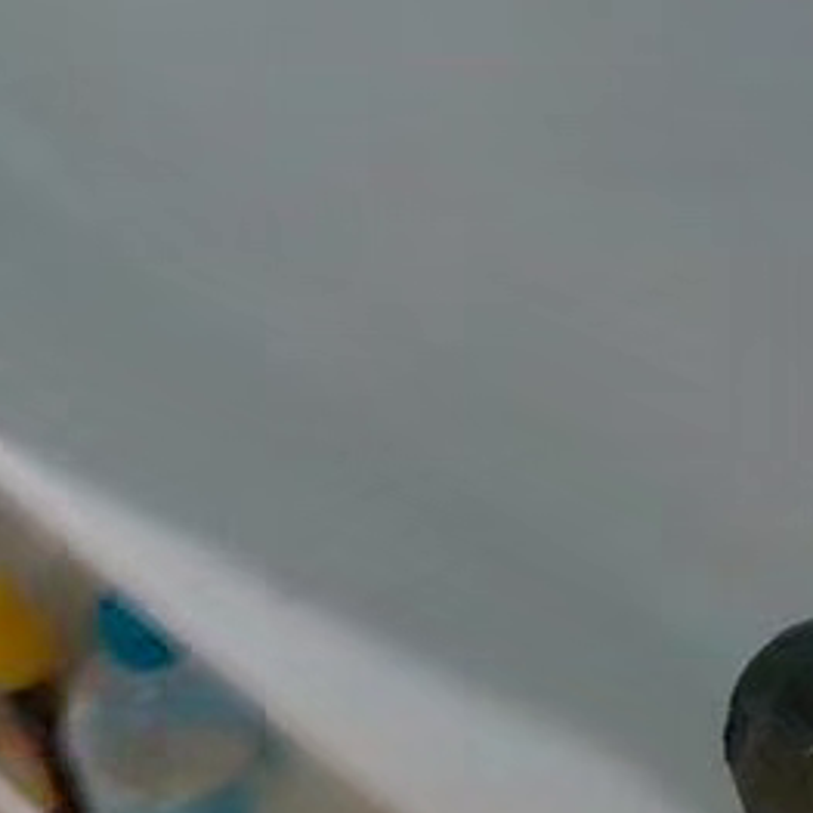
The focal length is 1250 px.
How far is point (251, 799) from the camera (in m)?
0.444
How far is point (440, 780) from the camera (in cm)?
22.3
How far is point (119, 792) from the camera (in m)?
0.430
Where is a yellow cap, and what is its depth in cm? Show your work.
Pixel: (13, 653)
Edges: (13, 582), (13, 690)
Apparent size = 690 - 582 = 108 px
True size: about 4.4 cm
Distance from the camera = focal length * true size / apparent size = 1250 * 4.4 / 108 = 50.9 cm
